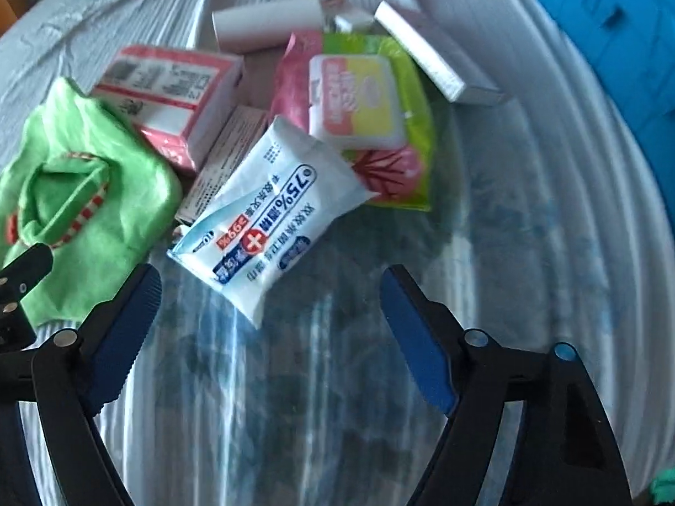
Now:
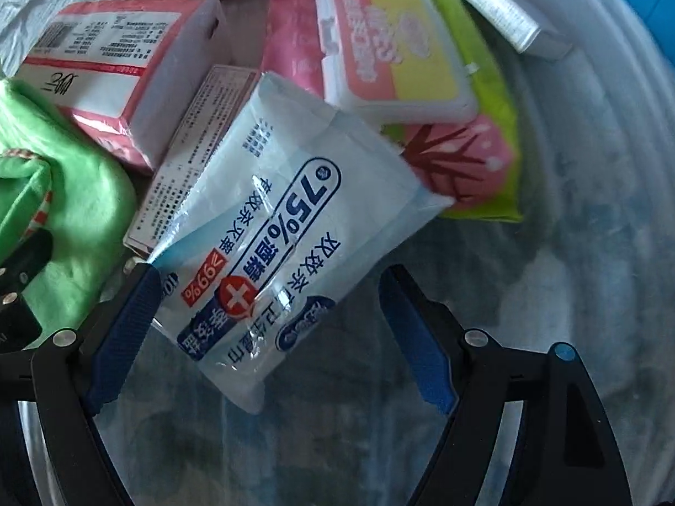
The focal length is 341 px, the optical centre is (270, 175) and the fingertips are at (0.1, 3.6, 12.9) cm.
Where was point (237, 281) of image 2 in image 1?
[254, 232]
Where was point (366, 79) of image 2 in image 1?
[335, 121]
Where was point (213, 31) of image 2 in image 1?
[238, 82]
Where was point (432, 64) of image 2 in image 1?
[379, 112]
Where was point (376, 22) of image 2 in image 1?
[346, 83]
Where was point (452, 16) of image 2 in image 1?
[402, 77]
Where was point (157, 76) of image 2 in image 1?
[204, 112]
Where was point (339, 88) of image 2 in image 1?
[317, 126]
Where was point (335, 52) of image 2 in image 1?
[318, 103]
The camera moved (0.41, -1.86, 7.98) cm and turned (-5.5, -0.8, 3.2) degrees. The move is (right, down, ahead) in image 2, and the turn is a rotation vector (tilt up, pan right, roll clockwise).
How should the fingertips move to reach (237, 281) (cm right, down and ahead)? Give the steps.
Same point in image 1: (254, 232)
Lens distortion: small
With the camera's turn undone = (254, 232) rotated by (5.5, 0.8, -3.2) degrees = (261, 199)
Parallax in y = 199 - 281 = -82 px
Pixels from centre = 199 - 175 = 24 px
Depth = (focal length · move down - pixels from centre · move ahead) / parallax = (341 · (-1.86) - 24 · 7.98) / (-82) = (-634.26 - 191.52) / (-82) = -825.78 / (-82) = 10.1 cm
Right of the camera ≈ -1.0 cm
Down from the camera ≈ 3.3 cm
Offset = (right, down, depth) - fingertips = (-1.0, 3.3, 10.1) - (0.1, 3.6, 12.9) = (-1.1, -0.3, -2.8) cm
Between the fingers? maybe
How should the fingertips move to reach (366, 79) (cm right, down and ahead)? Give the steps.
Same point in image 1: (335, 121)
Lens distortion: too large to triangulate
Depth by eye ≈ 12.1 cm
Right of the camera ≈ 3.6 cm
Down from the camera ≈ -3.6 cm
Offset = (right, down, depth) - fingertips = (3.6, -3.6, 12.1) - (0.1, 3.6, 12.9) = (3.5, -7.2, -0.8) cm
Between the fingers? no
